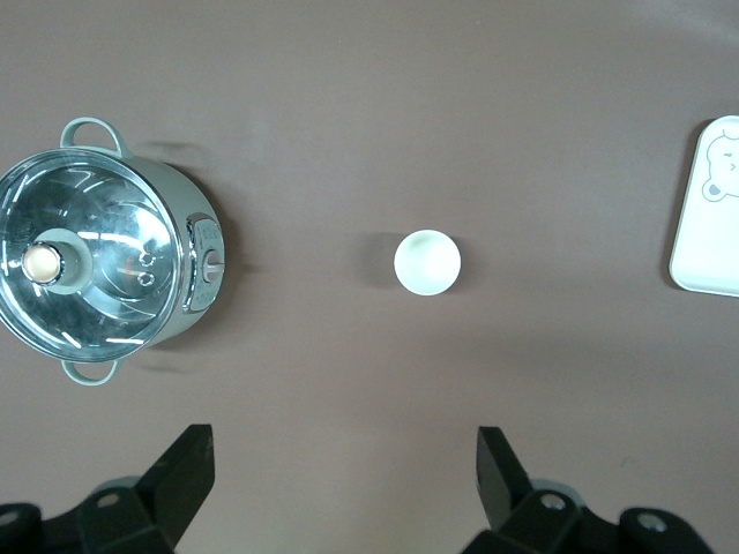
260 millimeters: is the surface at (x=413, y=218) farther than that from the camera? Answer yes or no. yes
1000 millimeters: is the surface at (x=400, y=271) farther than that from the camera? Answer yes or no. no
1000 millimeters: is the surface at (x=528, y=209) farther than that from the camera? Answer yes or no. no
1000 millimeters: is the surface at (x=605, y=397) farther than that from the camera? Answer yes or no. no
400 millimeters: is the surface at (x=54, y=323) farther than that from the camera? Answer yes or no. yes
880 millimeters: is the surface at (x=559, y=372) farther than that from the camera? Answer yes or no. no
